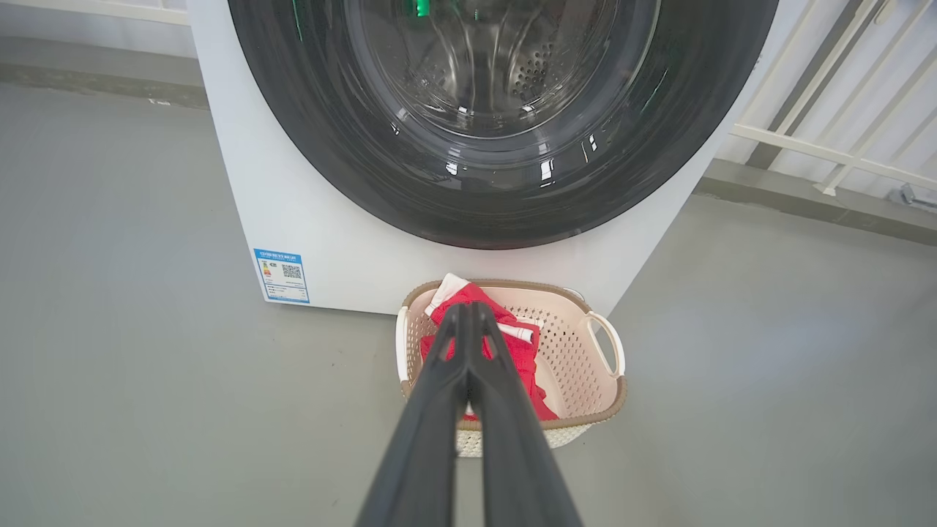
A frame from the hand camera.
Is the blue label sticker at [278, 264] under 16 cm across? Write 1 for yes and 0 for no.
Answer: 1
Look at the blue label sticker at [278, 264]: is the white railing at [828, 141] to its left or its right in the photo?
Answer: right
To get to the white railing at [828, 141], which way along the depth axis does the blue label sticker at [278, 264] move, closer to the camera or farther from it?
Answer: farther
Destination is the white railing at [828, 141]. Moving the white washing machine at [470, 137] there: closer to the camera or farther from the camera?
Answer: farther
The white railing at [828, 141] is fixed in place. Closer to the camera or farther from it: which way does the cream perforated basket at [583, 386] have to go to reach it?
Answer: farther
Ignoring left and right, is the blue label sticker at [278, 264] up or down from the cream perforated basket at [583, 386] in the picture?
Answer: up
